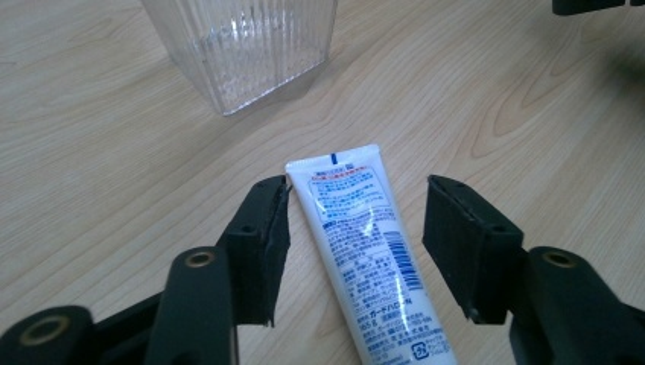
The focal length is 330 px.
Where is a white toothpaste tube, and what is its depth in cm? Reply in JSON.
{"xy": [341, 184], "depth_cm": 19.7}
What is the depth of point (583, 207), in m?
0.215
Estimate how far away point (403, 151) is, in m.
0.225
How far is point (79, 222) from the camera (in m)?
0.190
